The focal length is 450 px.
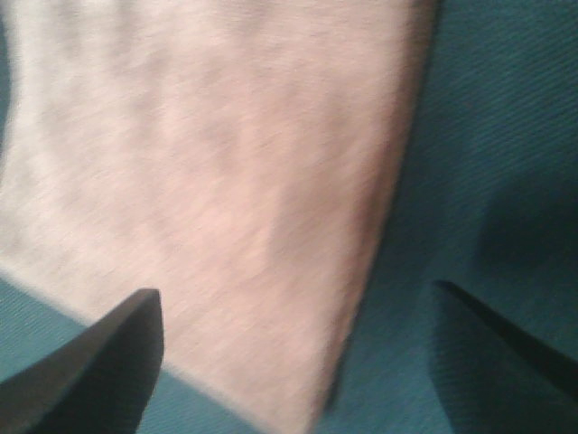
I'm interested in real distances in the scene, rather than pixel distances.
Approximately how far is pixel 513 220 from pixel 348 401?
94mm

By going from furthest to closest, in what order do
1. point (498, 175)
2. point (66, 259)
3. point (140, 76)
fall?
1. point (66, 259)
2. point (140, 76)
3. point (498, 175)

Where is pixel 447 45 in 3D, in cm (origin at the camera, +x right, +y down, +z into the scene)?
(4.8, -4.7, 13.9)

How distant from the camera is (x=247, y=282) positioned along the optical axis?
173mm

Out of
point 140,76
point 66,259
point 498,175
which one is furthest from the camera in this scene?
point 66,259

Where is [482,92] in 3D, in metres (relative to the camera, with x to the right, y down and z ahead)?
(0.058, -0.033, 0.138)

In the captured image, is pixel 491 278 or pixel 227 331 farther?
pixel 227 331

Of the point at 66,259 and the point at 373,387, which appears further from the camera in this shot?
the point at 66,259

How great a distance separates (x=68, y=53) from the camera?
184 millimetres

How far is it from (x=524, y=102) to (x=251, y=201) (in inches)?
3.67

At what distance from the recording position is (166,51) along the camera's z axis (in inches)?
6.56

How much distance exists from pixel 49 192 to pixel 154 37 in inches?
3.44

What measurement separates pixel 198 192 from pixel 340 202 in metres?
0.06

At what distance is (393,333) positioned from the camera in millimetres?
167

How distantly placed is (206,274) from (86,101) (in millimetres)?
85

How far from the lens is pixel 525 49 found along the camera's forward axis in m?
0.13

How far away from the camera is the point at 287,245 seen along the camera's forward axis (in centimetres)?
16.4

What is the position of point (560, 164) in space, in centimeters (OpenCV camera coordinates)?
(8.0, -1.1, 13.4)

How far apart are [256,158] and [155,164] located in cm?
4.4

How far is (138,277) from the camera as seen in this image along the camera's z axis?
0.19 meters

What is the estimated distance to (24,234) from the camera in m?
0.21

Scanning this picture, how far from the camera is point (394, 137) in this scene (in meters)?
0.14
